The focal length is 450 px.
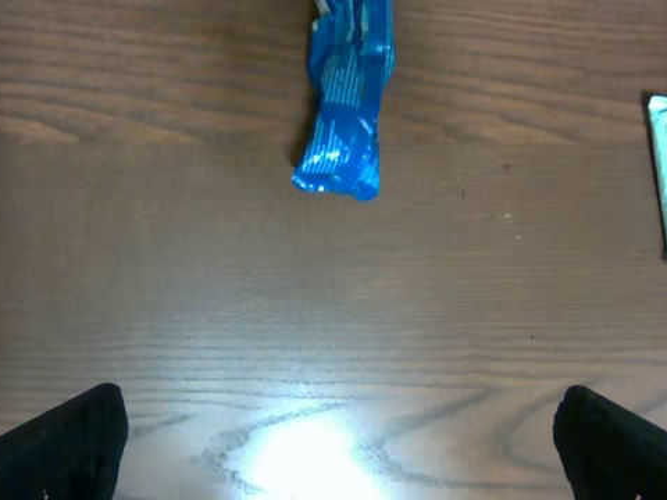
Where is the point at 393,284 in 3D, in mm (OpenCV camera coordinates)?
(43, 24, 318)

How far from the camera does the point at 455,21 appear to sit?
12.42 inches

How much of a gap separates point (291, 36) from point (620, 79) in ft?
0.81

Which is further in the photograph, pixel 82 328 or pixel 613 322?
pixel 613 322

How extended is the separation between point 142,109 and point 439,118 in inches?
7.86

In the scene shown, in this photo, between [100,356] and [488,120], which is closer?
[100,356]

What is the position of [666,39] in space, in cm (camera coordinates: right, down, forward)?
(25.4, -16.1, 33.8)

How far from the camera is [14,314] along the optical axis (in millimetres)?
287

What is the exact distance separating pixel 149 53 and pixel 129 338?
0.18 m

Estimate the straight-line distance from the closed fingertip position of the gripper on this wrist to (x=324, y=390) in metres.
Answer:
0.23

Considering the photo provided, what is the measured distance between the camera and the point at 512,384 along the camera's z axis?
13.08 inches

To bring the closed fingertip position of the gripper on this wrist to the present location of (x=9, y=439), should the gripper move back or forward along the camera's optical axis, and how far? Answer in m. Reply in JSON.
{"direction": "back", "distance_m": 0.026}

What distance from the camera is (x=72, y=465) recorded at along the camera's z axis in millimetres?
81

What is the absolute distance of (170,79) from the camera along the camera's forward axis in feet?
0.96

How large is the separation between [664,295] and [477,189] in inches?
6.95

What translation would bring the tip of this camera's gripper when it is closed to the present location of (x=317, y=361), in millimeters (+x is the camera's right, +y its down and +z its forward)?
(-11, 44, 218)

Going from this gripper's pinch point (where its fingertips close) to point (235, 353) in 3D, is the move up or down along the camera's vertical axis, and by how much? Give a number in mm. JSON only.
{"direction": "down", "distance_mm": 36}

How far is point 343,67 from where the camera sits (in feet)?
0.91

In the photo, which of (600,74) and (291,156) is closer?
(291,156)

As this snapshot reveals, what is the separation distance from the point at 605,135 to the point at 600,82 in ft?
0.13

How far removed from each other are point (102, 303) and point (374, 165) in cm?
19.7

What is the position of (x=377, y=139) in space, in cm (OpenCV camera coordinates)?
(3.0, -7.6, 31.2)

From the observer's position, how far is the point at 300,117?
305 mm

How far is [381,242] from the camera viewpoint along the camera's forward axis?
315 millimetres

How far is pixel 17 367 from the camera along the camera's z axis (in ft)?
0.95
